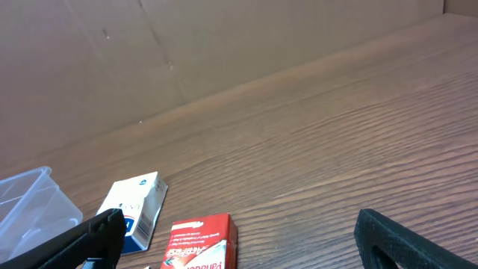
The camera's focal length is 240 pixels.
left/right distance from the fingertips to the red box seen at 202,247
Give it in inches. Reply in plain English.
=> The left/right gap between the gripper fingers and the red box seen at 202,247 measures 1.4 inches left.
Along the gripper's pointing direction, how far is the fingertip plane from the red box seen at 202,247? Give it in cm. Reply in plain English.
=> The approach-axis offset between the TCP and the red box seen at 202,247 is 10.1 centimeters.
